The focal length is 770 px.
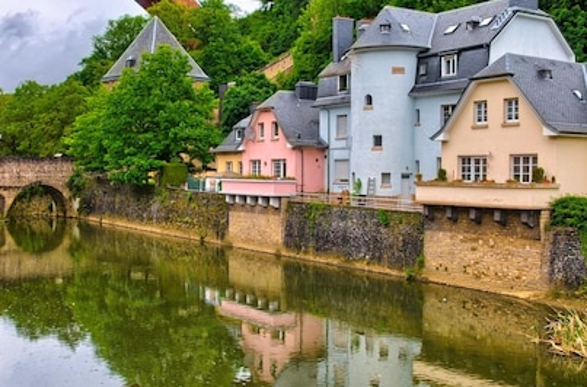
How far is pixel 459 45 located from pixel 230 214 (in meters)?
14.5

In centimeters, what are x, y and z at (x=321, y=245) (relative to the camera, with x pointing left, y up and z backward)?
(-118, -223, -3345)

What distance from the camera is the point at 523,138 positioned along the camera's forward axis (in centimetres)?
2602

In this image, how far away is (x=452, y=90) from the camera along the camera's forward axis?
106ft

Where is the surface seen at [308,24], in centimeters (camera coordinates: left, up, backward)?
(-103, 1222, -5565)

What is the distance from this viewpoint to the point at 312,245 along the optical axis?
34.0 metres

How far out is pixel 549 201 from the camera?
24.5 m

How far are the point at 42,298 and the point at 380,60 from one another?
697 inches

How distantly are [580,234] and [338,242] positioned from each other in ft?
36.2

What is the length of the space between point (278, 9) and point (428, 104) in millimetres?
41066

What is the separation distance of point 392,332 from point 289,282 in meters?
8.37

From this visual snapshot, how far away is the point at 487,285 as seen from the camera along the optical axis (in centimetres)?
2603

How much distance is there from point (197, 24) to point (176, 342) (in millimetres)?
52905

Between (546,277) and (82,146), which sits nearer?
(546,277)

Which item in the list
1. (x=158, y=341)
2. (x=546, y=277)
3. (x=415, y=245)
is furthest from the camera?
(x=415, y=245)

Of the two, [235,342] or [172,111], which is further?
[172,111]

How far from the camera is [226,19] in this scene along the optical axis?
230 ft

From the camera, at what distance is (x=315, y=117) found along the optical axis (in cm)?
4113

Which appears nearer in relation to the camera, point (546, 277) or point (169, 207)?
point (546, 277)

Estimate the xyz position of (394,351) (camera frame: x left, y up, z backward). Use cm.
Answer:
(-252, -399, -1972)

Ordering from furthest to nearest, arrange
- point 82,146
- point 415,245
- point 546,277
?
1. point 82,146
2. point 415,245
3. point 546,277

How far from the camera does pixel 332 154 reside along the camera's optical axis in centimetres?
3891

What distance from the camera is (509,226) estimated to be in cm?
2552
